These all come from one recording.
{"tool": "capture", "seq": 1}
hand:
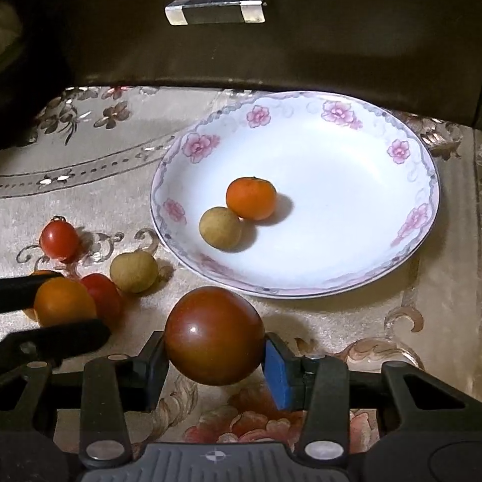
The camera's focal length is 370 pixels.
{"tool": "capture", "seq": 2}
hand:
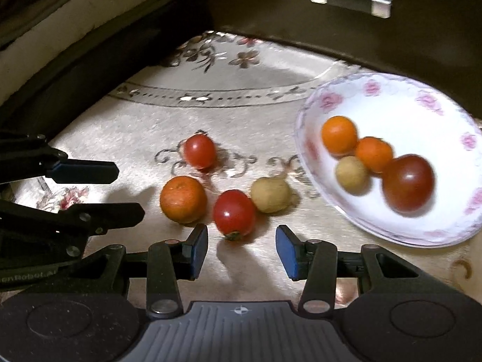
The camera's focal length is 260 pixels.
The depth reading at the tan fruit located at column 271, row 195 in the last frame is 174 mm.
